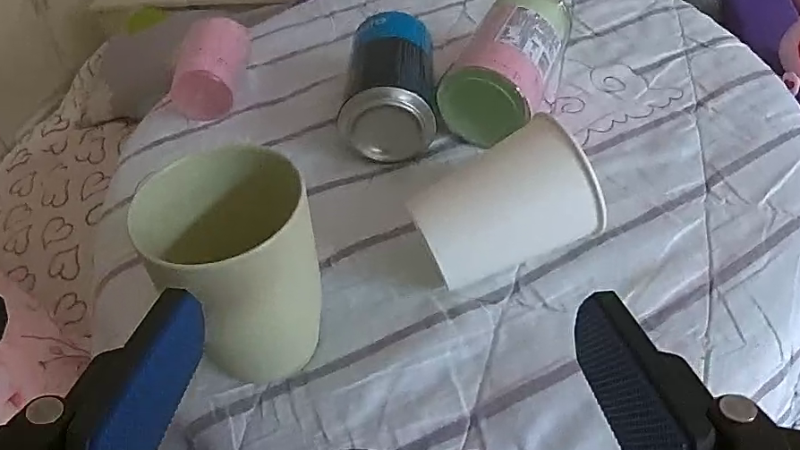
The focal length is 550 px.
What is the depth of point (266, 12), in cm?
124.7
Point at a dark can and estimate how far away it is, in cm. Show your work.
Pixel: (388, 107)
Edges: (346, 87), (434, 87)
Apparent span = 434 - 346 = 88 px
Physical span ≈ 5.9 cm
Distance = focal length × physical span / apparent span = 550 × 5.9 / 88 = 36.9 cm
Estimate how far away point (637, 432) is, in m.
0.079
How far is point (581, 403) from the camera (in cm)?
22.4
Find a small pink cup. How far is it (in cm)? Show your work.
Pixel: (215, 51)
Edges: (191, 119), (225, 18)
Apparent span = √((225 - 191)² + (119 - 18)²) = 107 px
Physical span ≈ 9.3 cm
Distance = focal length × physical span / apparent span = 550 × 9.3 / 107 = 47.8 cm
